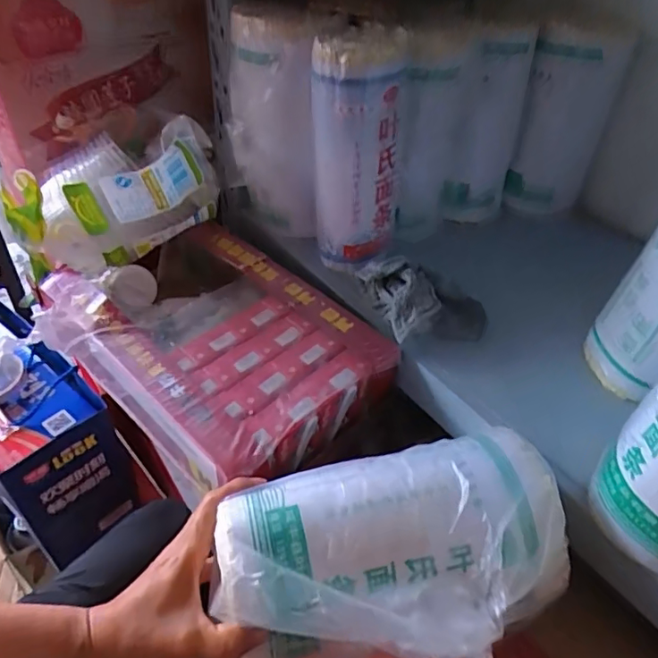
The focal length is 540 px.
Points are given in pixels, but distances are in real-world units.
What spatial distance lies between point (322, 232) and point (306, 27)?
194 millimetres

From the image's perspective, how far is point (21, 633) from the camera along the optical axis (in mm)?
316

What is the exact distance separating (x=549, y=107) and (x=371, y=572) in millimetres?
548

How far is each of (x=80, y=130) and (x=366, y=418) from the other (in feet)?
1.47

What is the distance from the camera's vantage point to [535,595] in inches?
14.45

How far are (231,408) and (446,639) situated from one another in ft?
0.78

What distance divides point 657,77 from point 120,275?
2.071 ft

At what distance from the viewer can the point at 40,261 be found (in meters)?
0.59

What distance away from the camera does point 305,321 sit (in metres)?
0.54

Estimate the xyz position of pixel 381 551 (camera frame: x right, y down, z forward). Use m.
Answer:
(0.034, 0.145, 0.354)

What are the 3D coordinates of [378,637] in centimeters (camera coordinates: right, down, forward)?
(2.9, 18.0, 31.6)

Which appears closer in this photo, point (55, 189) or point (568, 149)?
point (55, 189)

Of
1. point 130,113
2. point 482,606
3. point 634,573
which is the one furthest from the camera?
point 130,113

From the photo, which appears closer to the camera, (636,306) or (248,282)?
(636,306)

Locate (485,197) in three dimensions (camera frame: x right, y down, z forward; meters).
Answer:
(0.192, -0.162, 0.667)

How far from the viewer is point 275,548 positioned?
345 millimetres

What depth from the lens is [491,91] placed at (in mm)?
561

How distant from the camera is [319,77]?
18.25 inches

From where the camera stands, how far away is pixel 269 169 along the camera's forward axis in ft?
1.99

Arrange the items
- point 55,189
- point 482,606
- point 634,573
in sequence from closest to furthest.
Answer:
point 482,606, point 634,573, point 55,189

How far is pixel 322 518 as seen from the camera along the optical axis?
0.36 meters

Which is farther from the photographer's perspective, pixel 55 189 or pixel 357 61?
pixel 55 189

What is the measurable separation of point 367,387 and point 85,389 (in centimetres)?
41.6
